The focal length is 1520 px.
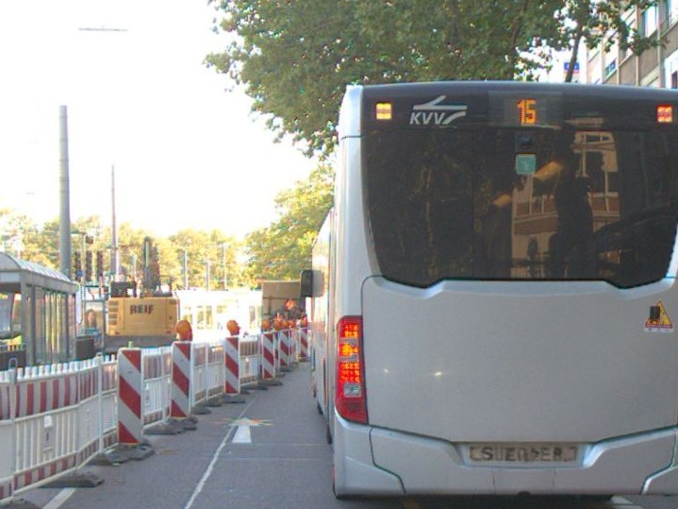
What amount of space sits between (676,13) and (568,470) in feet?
127

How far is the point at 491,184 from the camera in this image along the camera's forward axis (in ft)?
32.3

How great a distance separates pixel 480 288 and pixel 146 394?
8.00 meters

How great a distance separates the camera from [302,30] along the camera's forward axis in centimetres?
3710

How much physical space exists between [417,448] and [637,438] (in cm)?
144

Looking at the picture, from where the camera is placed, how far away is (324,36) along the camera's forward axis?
35424mm

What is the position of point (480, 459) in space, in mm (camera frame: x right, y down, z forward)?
(914, 1262, 9794)

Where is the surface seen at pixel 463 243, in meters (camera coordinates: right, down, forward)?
(0.80, -0.07, 9.82)

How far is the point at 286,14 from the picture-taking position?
34.6 metres

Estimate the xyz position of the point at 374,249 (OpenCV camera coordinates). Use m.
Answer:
(0.23, -0.03, 9.85)

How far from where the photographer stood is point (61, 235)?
50.7 m

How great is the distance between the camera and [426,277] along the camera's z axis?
32.2 feet

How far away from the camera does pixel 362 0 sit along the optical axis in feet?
116

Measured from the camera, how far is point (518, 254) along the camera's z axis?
9815 mm

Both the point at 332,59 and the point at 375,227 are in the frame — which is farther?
the point at 332,59

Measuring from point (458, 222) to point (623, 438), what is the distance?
171 cm

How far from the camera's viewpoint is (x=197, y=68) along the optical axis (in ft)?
114

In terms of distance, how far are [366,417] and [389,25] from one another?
2394 cm

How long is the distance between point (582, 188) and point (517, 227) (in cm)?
48

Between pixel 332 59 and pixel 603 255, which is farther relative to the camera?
pixel 332 59
